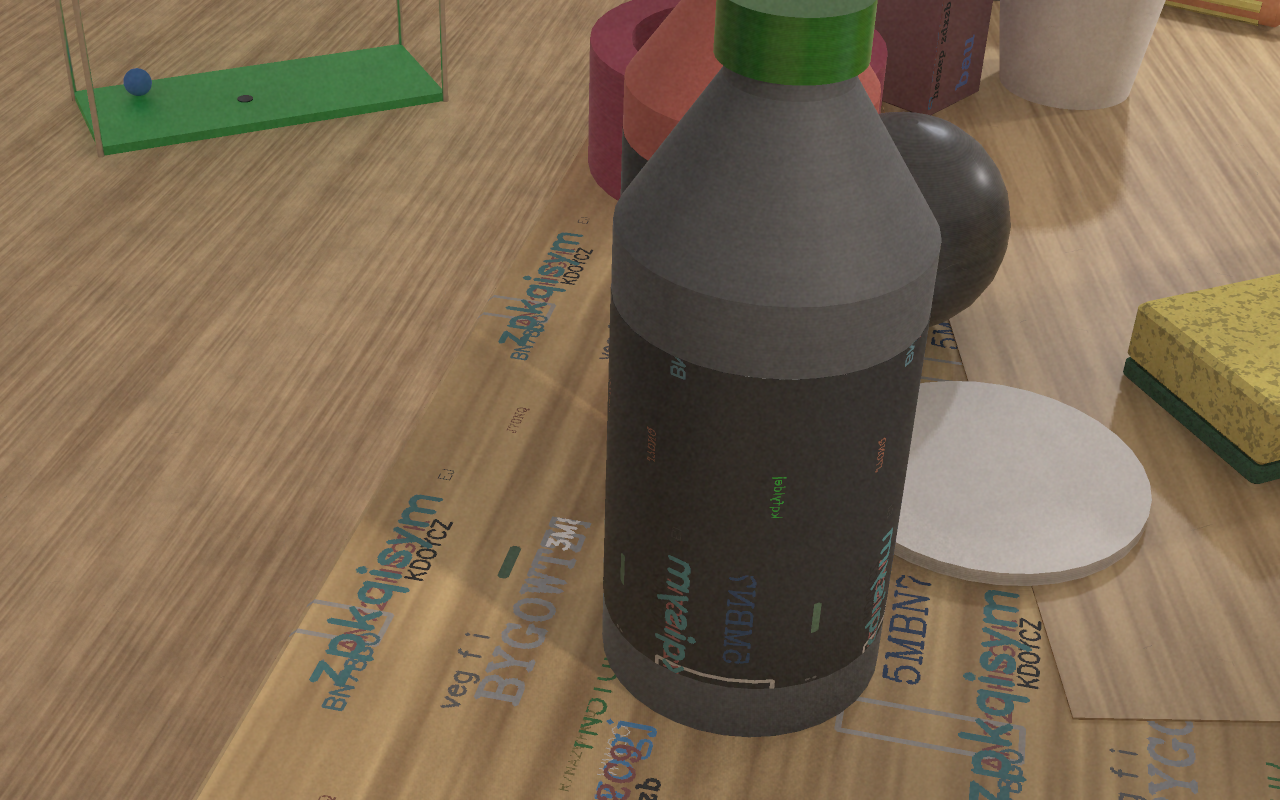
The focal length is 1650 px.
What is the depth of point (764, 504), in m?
0.33
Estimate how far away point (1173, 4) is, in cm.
75.3
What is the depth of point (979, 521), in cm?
43.1
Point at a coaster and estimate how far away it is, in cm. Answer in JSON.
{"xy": [1016, 488], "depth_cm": 44.4}
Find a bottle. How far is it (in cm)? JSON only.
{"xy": [763, 381], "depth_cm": 31.7}
